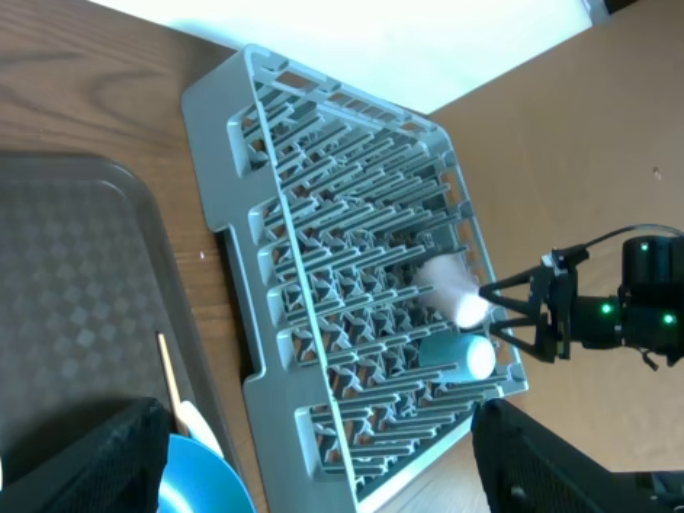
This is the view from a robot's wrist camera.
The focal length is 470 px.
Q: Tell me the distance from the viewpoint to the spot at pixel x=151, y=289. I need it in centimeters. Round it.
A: 40
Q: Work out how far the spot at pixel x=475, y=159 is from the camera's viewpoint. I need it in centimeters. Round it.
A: 102
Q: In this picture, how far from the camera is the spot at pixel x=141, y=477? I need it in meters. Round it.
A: 0.08
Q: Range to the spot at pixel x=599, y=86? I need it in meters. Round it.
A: 0.88
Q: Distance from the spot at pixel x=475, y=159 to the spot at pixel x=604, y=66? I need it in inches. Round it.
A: 11
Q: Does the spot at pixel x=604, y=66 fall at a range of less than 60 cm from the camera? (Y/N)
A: N
